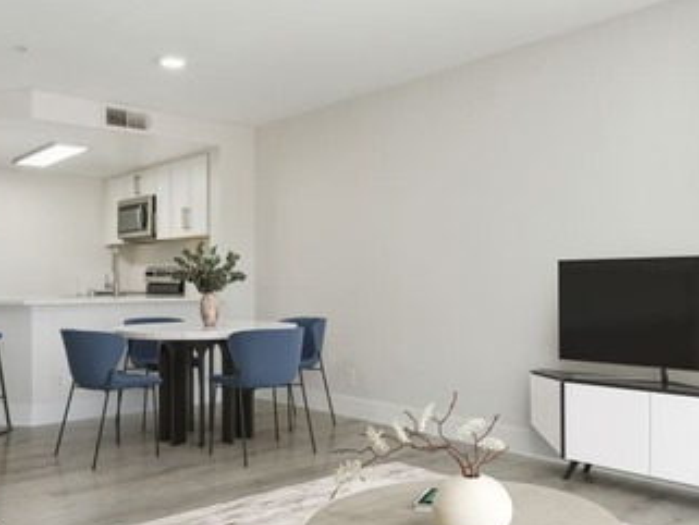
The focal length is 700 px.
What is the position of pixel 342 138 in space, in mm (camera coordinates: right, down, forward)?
(-52, -1075, 6094)

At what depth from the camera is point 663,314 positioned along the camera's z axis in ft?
12.1

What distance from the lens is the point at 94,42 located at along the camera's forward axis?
14.9 feet

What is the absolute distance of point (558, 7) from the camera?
13.2 feet

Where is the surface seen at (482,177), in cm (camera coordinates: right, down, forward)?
(94, -60, 492)

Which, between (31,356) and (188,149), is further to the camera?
(188,149)

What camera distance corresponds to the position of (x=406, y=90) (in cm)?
553

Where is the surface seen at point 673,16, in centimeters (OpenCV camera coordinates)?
(182, -138, 390)

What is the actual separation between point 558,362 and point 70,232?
6.02 meters

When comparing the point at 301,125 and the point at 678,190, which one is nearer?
the point at 678,190

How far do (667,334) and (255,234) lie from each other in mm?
4296

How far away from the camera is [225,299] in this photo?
6.83m

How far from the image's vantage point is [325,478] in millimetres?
4054

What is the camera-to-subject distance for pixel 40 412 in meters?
5.68

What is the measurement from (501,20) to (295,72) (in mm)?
1676

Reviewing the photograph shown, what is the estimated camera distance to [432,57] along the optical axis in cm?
491

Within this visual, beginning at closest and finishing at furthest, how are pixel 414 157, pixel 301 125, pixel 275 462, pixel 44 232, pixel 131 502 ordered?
1. pixel 131 502
2. pixel 275 462
3. pixel 414 157
4. pixel 301 125
5. pixel 44 232

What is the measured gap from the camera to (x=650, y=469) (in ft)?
11.6

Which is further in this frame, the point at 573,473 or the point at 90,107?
the point at 90,107

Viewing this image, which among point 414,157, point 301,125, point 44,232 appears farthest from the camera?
point 44,232

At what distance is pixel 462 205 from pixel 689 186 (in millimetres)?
1624

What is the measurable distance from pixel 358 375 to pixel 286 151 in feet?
7.42

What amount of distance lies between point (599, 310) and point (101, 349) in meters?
3.08
